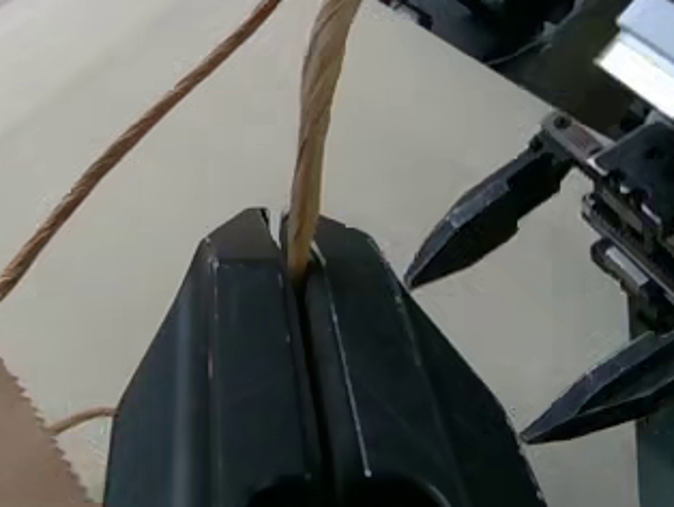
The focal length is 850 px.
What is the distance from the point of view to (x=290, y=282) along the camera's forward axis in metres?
0.078

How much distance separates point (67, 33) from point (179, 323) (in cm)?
39.6

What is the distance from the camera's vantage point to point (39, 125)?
0.369 metres

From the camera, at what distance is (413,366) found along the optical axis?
0.071 m

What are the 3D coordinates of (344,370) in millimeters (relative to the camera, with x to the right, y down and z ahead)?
(0, 9, 68)

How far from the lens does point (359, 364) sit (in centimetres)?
6.9

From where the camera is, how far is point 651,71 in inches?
9.63

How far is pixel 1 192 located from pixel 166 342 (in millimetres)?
285

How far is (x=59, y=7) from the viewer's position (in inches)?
17.38

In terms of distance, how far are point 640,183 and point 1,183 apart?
235mm

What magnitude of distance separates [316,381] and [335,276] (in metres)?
0.012

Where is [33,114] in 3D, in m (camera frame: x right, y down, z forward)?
(-0.138, -0.063, 0.371)

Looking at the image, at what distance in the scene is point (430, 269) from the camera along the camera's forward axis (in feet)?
1.043

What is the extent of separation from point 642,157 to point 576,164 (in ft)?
0.087

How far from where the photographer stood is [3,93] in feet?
1.218

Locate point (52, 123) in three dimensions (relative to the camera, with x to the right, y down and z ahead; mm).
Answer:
(-130, -59, 374)

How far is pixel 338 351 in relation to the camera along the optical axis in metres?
0.070

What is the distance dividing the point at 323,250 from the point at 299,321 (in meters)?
0.011
